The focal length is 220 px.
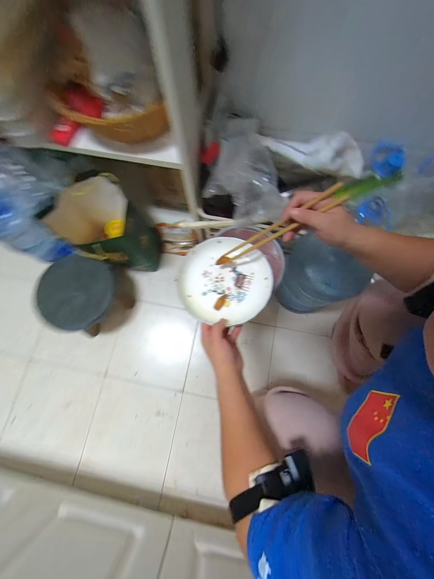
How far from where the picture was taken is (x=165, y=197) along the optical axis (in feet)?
2.74

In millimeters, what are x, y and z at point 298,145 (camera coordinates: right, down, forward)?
(207, -367, 559)

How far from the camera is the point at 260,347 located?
2.777 ft

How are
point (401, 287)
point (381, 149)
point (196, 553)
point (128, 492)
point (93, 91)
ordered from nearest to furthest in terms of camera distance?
point (401, 287), point (93, 91), point (196, 553), point (381, 149), point (128, 492)

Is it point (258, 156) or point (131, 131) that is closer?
point (131, 131)

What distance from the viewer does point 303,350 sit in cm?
86.2

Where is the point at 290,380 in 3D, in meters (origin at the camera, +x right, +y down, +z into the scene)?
(0.282, 0.348, 0.837)

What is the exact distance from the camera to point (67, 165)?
0.66m

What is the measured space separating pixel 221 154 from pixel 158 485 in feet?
3.46

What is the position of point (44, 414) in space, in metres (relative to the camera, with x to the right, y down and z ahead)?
(-0.601, 0.436, 0.763)

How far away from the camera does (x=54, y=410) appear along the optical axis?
30.40 inches

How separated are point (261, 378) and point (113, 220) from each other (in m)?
0.80

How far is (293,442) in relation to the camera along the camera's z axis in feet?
1.22

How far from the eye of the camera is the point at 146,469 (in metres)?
0.73

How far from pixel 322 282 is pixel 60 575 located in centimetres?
86.9

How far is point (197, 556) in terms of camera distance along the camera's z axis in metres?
0.56

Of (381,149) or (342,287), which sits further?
(381,149)

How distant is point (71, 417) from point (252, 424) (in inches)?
29.75

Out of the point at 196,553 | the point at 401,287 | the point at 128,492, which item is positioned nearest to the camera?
the point at 401,287

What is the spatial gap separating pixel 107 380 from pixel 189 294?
61.2 cm

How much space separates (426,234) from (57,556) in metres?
1.19

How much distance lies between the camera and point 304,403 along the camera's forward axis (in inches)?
18.12
